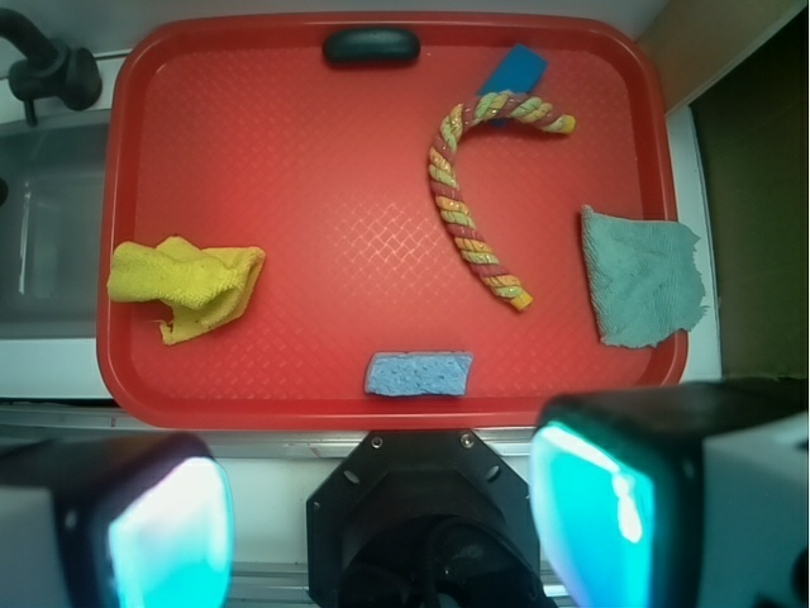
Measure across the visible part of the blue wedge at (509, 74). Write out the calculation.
True size ≈ 3.4 cm
Edges: (498, 65), (530, 92)
Size in the image = √((530 - 498)² + (92 - 65)²) = 42 px
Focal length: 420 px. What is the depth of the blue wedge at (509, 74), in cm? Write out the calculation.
Depth = focal length · true size / size in the image = 420 · 3.4 / 42 = 34.0 cm
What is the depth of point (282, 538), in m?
0.297
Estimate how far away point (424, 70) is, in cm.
33.2
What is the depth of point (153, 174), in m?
0.319
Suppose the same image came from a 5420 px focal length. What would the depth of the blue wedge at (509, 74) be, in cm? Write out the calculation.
Depth = focal length · true size / size in the image = 5420 · 3.4 / 42 = 438.8 cm
